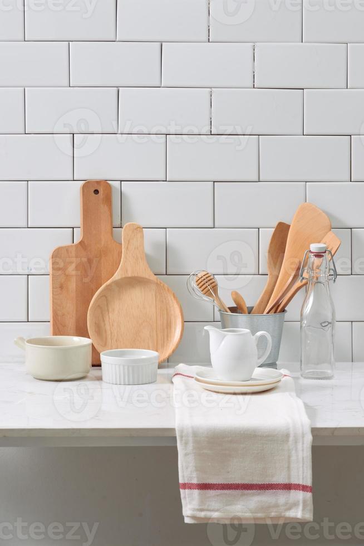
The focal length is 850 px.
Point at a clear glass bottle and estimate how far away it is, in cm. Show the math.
Location: (318, 314)
Opposite edges: (316, 378), (320, 243)
Apparent size = √((320 − 316)² + (378 − 243)²) = 135 px
True size ≈ 22.3 cm
Distance from the camera = focal length × true size ÷ apparent size = 850 × 22.3 ÷ 135 = 140.4 cm
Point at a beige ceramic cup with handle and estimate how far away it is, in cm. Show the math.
Location: (57, 357)
Opposite edges: (15, 344), (91, 359)
Apparent size = √((91 − 15)² + (359 − 344)²) = 77 px
True size ≈ 12.2 cm
Distance from the camera = focal length × true size ÷ apparent size = 850 × 12.2 ÷ 77 = 134.7 cm
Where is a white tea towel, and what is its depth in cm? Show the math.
Location: (242, 453)
Opposite edges: (173, 374), (301, 521)
Apparent size = √((301 − 173)² + (521 − 374)²) = 195 px
True size ≈ 26.0 cm
Distance from the camera = focal length × true size ÷ apparent size = 850 × 26.0 ÷ 195 = 113.3 cm
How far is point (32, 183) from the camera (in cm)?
150.4
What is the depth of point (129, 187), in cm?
150.4
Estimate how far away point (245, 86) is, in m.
1.502
